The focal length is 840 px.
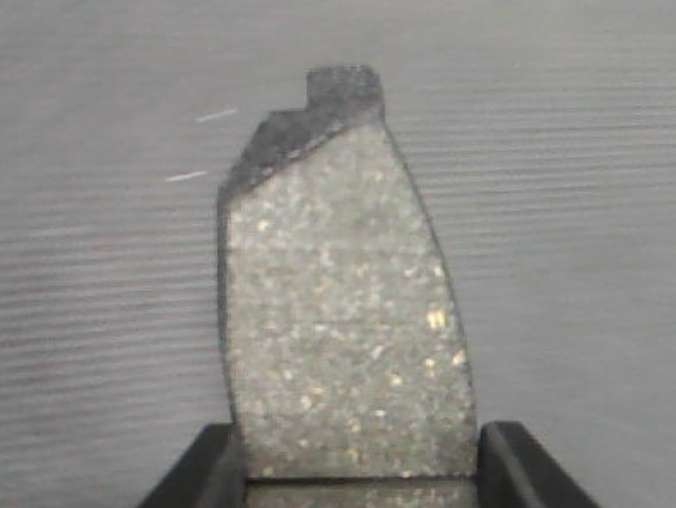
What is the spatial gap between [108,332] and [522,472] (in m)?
0.09

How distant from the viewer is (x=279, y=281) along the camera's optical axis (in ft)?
0.36

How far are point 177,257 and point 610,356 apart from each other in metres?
0.11

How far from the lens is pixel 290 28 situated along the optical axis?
18.3 centimetres

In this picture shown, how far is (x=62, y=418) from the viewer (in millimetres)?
163

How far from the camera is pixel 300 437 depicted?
4.40 inches

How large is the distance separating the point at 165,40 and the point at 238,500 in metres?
0.10

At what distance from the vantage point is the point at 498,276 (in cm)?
19.6

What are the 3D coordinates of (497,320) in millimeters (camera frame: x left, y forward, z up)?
(-37, 195, -16)

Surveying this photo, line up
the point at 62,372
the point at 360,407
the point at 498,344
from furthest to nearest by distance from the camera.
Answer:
the point at 498,344
the point at 62,372
the point at 360,407

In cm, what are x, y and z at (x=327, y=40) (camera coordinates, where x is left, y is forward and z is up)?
(0.2, 18.6, 4.7)

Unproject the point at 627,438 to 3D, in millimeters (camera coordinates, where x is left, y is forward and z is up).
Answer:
(-71, 204, -45)

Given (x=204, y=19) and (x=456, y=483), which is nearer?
(x=456, y=483)

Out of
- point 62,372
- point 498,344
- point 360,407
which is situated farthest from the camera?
point 498,344

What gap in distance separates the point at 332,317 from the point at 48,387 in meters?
0.08

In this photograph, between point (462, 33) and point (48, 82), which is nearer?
point (48, 82)

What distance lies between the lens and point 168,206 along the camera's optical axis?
0.557ft

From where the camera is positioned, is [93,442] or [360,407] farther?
[93,442]

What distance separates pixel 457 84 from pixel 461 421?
10.5cm

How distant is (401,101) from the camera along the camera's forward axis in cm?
19.1

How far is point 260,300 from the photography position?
0.11m

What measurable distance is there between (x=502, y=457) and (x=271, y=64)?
0.352 feet

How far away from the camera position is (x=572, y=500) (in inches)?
3.67
